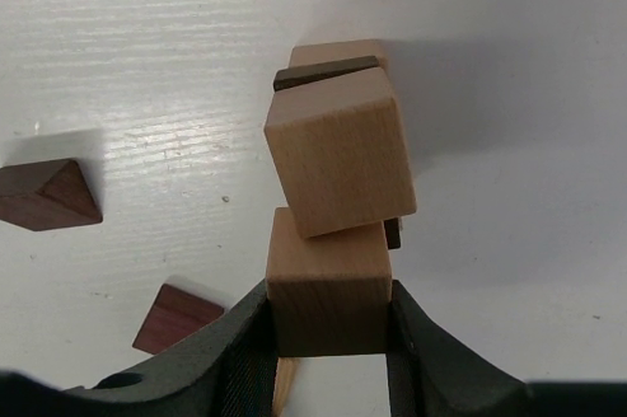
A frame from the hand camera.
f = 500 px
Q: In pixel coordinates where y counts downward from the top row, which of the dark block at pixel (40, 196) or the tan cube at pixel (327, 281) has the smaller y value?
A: the dark block
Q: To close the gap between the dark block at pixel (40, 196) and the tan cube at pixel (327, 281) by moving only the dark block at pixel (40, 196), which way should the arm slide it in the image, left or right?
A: right
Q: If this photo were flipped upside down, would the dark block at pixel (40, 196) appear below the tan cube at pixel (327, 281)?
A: yes
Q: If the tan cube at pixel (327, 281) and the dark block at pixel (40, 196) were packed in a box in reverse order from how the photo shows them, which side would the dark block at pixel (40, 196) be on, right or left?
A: right
